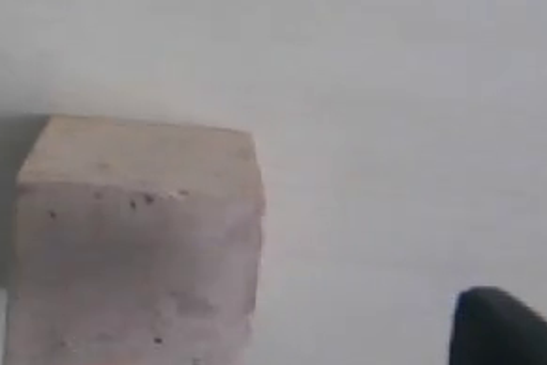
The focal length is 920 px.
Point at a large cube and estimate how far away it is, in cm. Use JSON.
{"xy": [140, 215], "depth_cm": 14.4}
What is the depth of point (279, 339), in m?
0.194
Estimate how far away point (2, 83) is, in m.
0.179
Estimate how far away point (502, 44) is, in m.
0.178
